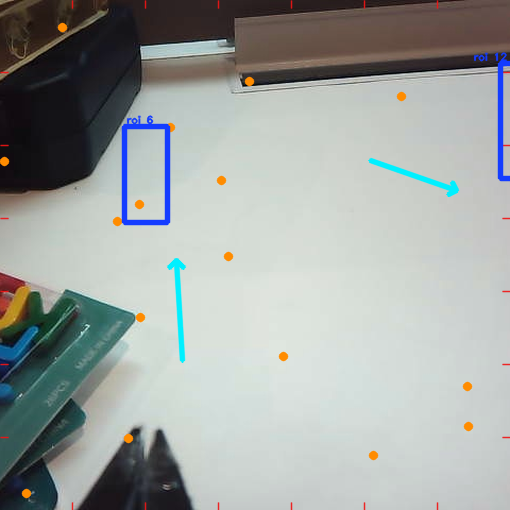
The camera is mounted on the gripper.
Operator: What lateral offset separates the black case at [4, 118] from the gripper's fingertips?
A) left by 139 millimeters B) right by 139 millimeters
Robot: A
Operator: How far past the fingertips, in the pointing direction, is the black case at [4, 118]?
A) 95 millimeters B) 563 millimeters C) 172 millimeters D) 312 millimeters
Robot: D
